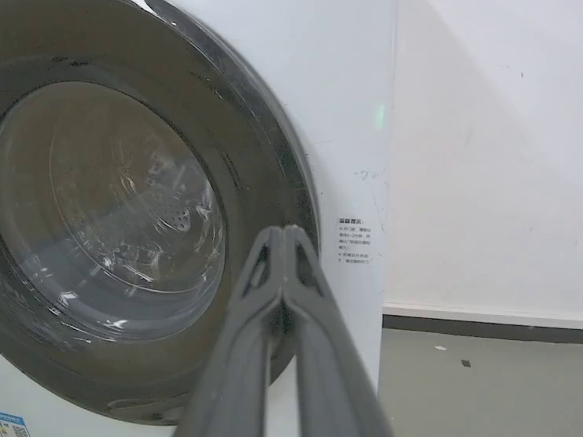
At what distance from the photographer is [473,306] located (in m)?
0.903

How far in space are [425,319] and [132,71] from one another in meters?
0.848

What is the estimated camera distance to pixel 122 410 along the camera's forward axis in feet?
1.518

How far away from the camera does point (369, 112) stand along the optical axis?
322 millimetres

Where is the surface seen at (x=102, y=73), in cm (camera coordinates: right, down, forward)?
(-17.1, -13.1, 33.6)

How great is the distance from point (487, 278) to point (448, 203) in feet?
0.657

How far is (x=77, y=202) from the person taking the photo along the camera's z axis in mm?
465

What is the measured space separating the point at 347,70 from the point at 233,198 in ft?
0.483

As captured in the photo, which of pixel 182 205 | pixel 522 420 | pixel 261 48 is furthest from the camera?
pixel 522 420

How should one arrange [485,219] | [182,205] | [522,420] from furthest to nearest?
[485,219] → [522,420] → [182,205]

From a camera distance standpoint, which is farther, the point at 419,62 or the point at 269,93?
the point at 419,62

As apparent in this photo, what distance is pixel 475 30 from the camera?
72.0cm

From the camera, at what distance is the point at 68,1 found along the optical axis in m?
0.298

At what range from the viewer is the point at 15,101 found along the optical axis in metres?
0.379

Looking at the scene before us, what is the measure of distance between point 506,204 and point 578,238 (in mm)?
171

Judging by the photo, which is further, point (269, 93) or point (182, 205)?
point (182, 205)

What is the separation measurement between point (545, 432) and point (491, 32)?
739 millimetres

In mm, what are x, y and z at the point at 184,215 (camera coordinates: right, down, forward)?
(-125, -3, 440)

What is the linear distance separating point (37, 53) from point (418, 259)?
0.804 meters

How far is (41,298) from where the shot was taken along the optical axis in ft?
1.561

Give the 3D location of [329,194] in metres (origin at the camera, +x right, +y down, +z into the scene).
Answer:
(0.035, -0.022, 0.352)

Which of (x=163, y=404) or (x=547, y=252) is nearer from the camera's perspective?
(x=163, y=404)

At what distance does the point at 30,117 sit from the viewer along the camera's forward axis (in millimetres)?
399
